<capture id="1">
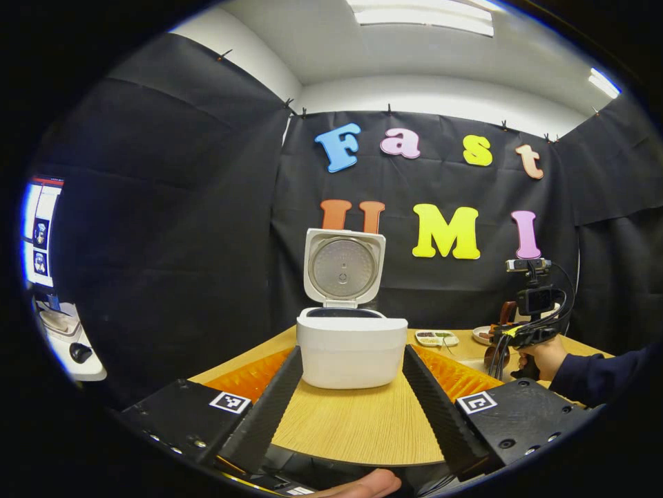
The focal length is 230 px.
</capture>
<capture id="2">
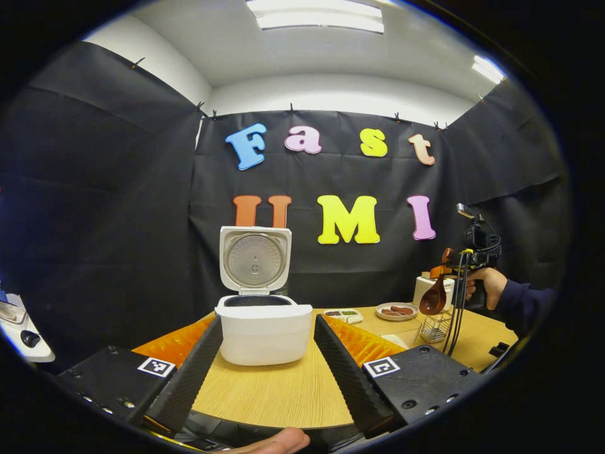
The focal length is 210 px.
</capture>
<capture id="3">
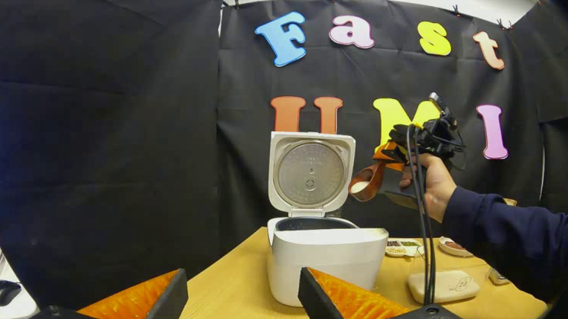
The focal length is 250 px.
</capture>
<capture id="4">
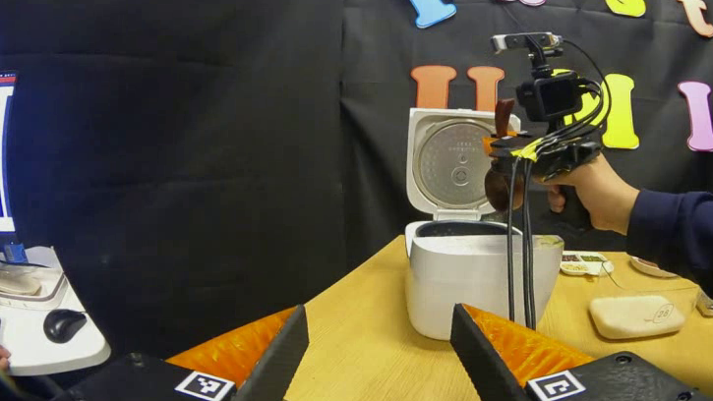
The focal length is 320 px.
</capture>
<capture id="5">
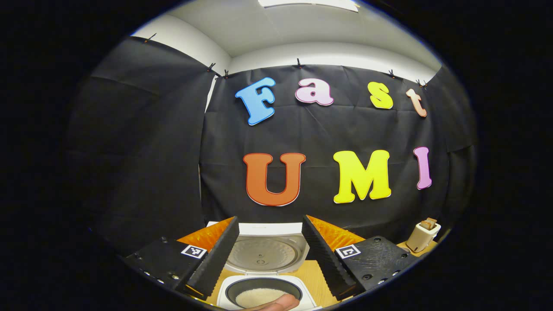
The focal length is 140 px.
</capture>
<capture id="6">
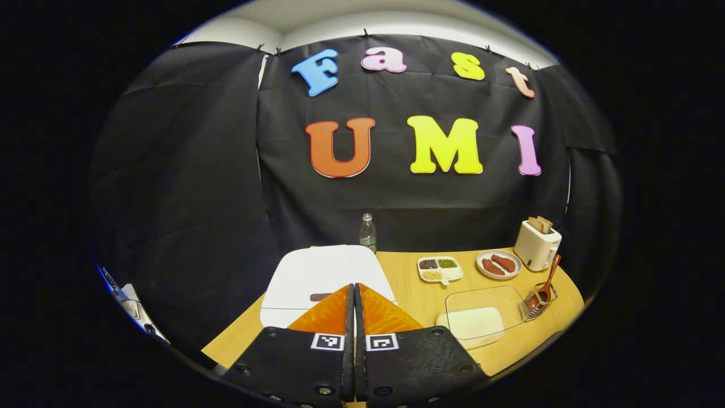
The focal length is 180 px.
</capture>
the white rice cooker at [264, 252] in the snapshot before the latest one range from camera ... 246 millimeters
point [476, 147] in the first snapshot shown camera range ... 901 millimeters
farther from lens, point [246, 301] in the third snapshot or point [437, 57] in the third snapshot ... point [437, 57] in the third snapshot
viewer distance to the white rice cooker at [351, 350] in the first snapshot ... 363 millimeters
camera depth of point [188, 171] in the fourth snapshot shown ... 697 millimeters
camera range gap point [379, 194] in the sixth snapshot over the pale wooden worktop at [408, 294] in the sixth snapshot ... 306 millimeters
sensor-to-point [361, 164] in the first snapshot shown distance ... 1070 millimeters
